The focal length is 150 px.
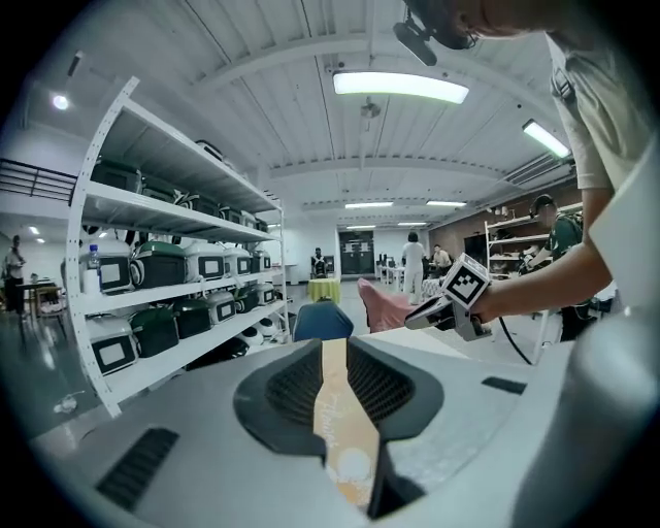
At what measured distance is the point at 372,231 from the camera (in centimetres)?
541.2

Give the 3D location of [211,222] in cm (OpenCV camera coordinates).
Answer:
(-78.5, -26.2, 86.2)

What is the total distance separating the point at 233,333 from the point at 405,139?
3.180 metres

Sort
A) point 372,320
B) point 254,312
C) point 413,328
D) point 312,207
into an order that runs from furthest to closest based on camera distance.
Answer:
point 312,207 > point 372,320 > point 254,312 > point 413,328

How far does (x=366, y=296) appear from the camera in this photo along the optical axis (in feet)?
5.486

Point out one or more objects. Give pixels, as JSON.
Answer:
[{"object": "cloth", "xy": [338, 411]}]

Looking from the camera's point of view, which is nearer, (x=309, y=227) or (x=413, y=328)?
(x=413, y=328)

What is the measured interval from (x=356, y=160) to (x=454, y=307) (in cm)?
288.3

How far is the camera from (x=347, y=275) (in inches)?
217.39

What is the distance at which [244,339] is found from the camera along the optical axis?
136.3 cm

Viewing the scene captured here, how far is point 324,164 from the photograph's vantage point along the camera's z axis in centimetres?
249.5

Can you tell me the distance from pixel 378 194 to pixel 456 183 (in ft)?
6.656

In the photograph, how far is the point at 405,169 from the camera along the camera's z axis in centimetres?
239.5

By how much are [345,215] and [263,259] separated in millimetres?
3985

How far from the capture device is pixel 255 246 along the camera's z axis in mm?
2124

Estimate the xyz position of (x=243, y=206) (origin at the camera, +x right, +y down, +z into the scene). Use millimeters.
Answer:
(-1100, -695, 1750)

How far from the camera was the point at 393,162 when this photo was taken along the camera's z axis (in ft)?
7.745

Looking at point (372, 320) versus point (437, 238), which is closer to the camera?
point (372, 320)
